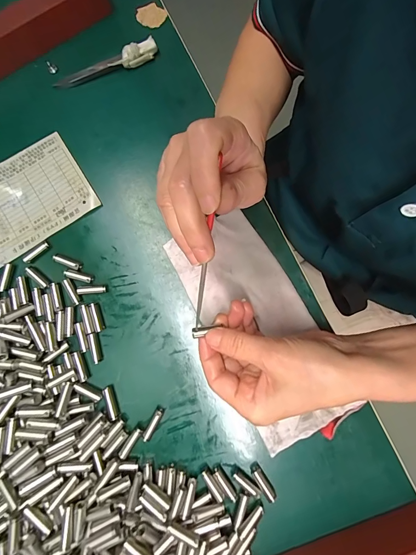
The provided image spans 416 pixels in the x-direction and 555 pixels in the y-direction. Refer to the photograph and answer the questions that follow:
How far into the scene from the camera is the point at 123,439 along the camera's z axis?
10.85 inches

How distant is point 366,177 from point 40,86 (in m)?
0.32

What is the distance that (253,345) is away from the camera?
0.22 m

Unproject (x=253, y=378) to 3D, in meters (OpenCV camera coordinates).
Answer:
(0.033, 0.070, 0.239)

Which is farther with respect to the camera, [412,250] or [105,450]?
[105,450]

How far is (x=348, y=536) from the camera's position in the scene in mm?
272

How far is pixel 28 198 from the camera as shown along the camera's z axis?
285 millimetres

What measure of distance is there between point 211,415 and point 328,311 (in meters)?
0.21

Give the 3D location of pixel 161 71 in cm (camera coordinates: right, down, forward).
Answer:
(-4.8, -21.5, 28.8)

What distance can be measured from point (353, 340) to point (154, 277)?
16.8 centimetres

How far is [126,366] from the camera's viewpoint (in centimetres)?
28.1

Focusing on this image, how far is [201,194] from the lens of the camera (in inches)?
5.87

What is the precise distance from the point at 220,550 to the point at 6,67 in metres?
0.46

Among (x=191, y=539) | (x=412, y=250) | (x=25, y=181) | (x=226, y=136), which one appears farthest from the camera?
(x=25, y=181)

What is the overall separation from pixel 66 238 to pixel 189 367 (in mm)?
159

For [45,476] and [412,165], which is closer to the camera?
[412,165]

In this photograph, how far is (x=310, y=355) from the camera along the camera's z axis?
0.21 meters

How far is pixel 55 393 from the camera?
0.901 ft

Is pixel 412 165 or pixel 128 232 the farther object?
pixel 128 232

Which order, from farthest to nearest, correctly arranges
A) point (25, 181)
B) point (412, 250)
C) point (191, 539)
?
point (25, 181), point (191, 539), point (412, 250)

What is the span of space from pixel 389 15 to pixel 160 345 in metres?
0.27

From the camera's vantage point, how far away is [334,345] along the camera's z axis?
0.736 feet

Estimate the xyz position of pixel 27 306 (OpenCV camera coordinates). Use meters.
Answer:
(-0.156, 0.021, 0.276)
